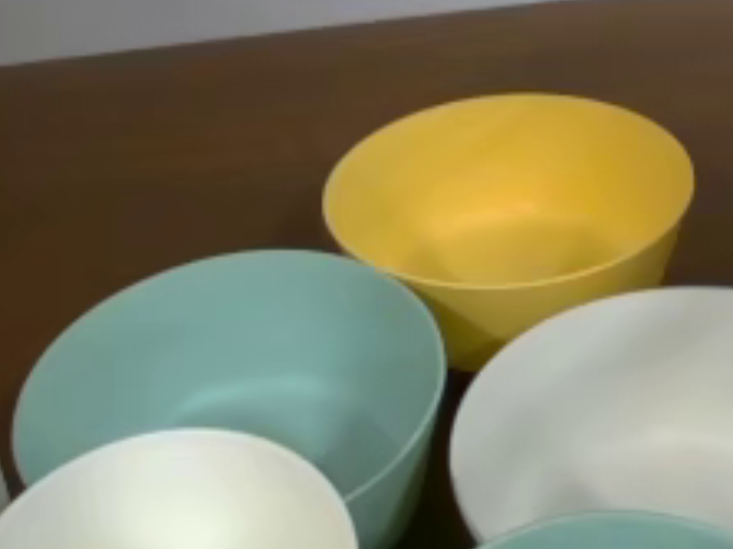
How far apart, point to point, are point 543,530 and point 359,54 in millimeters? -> 413 millimetres
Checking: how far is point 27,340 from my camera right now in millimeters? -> 400 millimetres
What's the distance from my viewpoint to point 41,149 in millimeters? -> 529 millimetres
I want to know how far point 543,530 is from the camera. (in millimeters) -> 188 millimetres
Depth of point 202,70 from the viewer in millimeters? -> 580 millimetres
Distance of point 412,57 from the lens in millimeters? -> 557 millimetres
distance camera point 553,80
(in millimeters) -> 514 millimetres
